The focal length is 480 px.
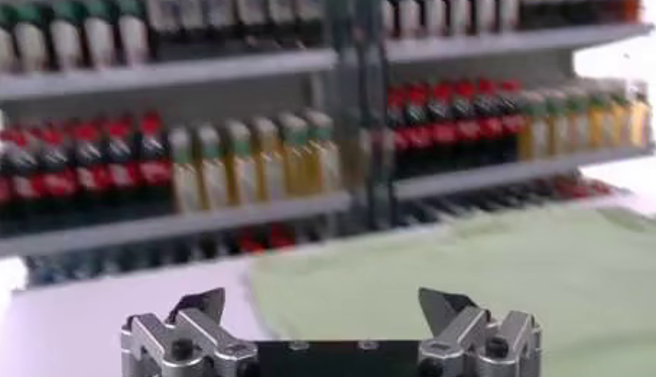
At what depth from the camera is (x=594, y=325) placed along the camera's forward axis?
17.23 inches

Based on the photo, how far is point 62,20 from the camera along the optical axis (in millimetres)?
1027

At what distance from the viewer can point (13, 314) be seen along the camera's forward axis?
52.4cm

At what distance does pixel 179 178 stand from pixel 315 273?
650mm

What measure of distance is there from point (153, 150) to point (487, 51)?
35.55 inches

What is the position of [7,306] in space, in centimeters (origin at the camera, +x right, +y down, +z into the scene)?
(-38.2, 14.1, 54.2)

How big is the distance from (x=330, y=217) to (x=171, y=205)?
1.564 ft

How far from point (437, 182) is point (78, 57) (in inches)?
36.99

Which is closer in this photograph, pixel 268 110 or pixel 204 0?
pixel 204 0

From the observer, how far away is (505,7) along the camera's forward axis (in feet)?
4.339

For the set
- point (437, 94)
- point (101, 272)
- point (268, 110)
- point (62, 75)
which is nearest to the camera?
point (62, 75)

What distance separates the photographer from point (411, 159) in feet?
4.257

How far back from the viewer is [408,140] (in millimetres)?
1272

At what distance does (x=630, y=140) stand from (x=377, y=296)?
129.7cm

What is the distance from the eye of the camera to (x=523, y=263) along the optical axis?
57.6cm

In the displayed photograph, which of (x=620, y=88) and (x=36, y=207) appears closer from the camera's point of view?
(x=36, y=207)

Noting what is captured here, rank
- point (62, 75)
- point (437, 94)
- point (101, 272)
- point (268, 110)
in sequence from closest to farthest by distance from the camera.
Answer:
point (62, 75), point (101, 272), point (437, 94), point (268, 110)

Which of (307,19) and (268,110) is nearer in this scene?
(307,19)

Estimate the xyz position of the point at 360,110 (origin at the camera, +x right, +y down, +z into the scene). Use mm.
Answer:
(73, -181, 1116)

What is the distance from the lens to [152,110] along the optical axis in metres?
1.362

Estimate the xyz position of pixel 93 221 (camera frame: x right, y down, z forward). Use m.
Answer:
(-0.553, 0.078, 1.084)

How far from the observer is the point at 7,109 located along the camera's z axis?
1.276 meters

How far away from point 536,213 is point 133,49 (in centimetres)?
91.1
